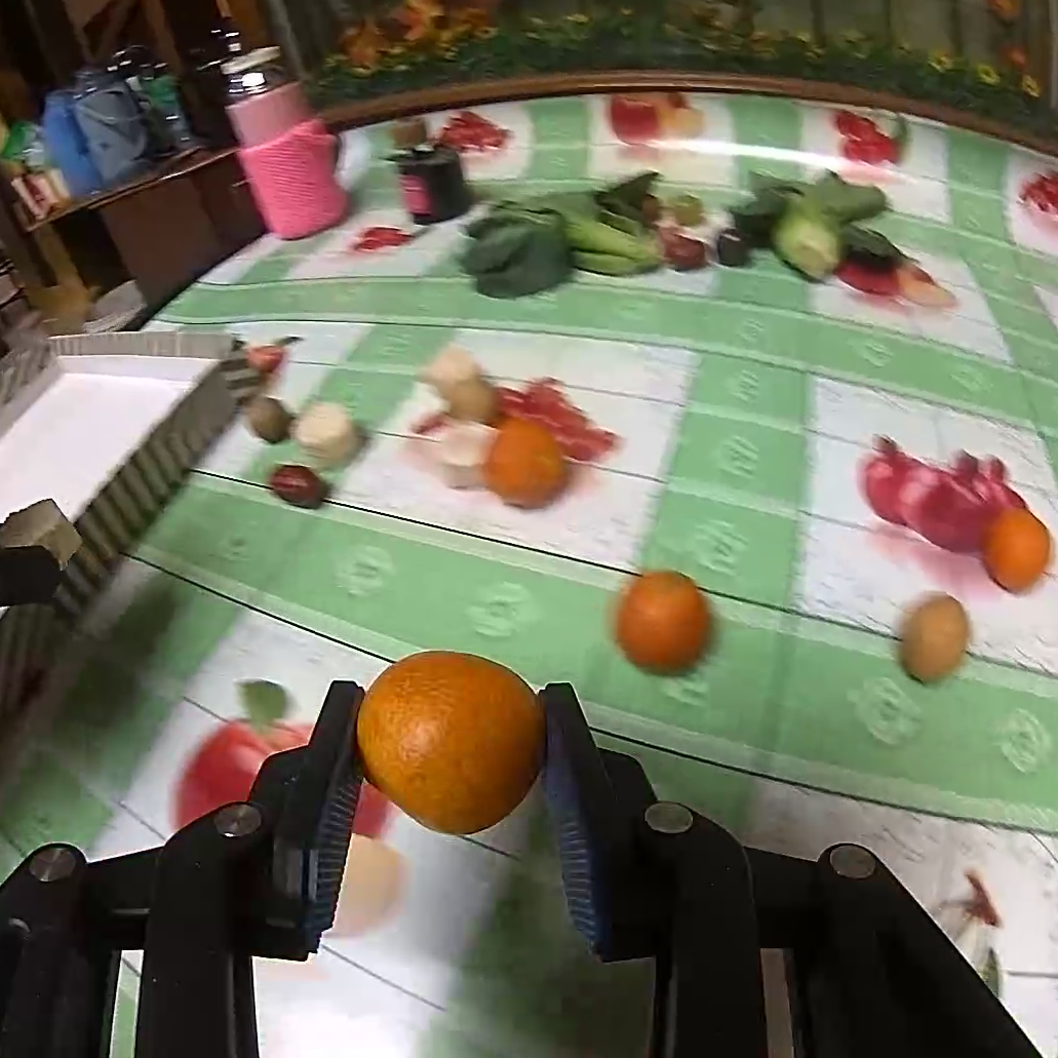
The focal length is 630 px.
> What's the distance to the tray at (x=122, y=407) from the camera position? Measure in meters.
It's roughly 0.372 meters from the lens.
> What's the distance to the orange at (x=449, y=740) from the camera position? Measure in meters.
It's roughly 0.097 meters from the lens.
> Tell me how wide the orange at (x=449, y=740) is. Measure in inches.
Around 1.3 inches across.
